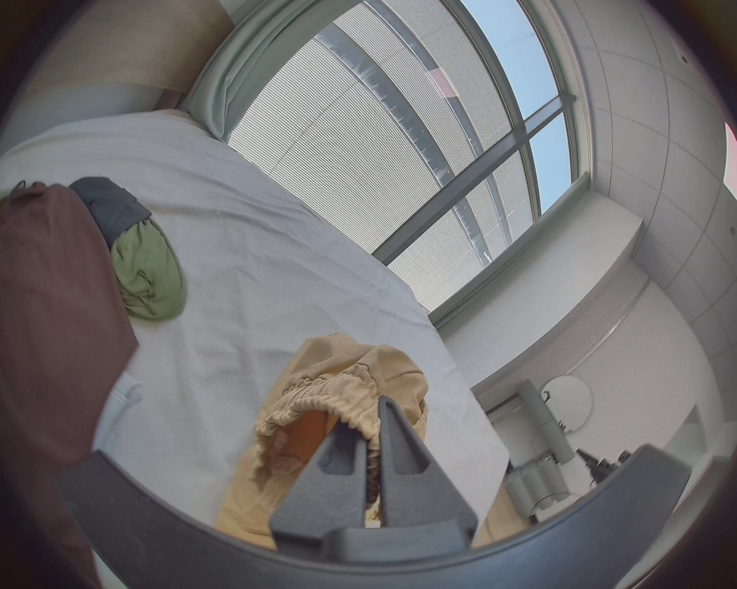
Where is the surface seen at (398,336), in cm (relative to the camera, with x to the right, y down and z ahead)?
(11.3, 15.3, 72.5)

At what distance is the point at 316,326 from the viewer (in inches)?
16.23

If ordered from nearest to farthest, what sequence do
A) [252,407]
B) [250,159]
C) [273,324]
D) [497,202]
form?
[252,407], [273,324], [250,159], [497,202]

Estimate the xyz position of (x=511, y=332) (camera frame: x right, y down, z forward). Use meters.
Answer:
(1.408, 0.364, 1.671)

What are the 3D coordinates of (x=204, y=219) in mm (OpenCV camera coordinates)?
(-338, -156, 324)

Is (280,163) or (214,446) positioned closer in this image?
(214,446)

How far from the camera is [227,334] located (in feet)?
0.797

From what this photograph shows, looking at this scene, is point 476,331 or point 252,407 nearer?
point 252,407

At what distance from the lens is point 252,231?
0.445 meters

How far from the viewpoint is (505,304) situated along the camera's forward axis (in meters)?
1.792

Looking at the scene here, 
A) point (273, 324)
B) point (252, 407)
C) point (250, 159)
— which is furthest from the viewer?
point (250, 159)

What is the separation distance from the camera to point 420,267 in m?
1.699

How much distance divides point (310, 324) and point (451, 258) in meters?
1.661

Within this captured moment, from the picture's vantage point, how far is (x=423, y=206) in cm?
142.4

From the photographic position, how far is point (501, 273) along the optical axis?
187.2cm

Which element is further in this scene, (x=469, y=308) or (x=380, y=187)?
(x=469, y=308)

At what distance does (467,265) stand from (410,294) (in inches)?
32.59

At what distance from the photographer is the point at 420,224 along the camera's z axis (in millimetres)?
1400

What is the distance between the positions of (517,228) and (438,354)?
1797 millimetres

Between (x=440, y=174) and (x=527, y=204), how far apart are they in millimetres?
1193

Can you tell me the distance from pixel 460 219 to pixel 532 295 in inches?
43.27

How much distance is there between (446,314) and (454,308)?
97 mm

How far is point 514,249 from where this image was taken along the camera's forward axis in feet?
5.650
